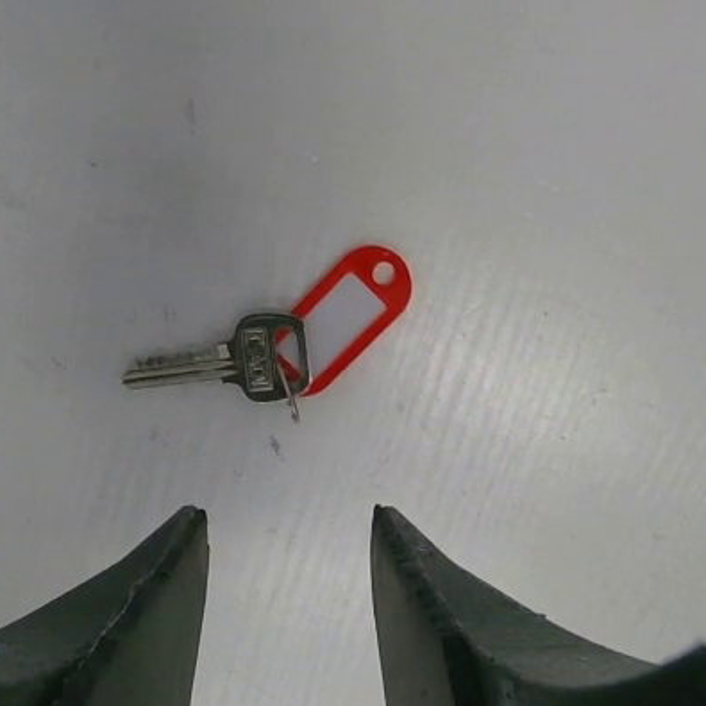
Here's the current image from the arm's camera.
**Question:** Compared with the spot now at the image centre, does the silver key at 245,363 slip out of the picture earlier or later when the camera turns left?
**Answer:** later

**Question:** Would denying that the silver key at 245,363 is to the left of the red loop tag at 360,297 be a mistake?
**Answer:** yes

